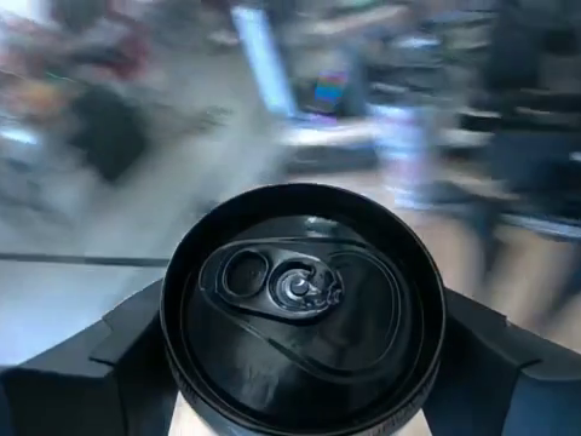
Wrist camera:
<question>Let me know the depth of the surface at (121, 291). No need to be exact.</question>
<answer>234cm from the camera.</answer>
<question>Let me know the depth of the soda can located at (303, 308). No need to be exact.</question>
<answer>8cm from the camera.</answer>
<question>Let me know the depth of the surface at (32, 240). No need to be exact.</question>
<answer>336cm from the camera.</answer>
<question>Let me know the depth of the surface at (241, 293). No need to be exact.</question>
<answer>8cm from the camera.</answer>
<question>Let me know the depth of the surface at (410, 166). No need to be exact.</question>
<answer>51cm from the camera.</answer>
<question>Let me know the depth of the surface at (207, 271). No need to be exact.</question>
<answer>9cm from the camera.</answer>
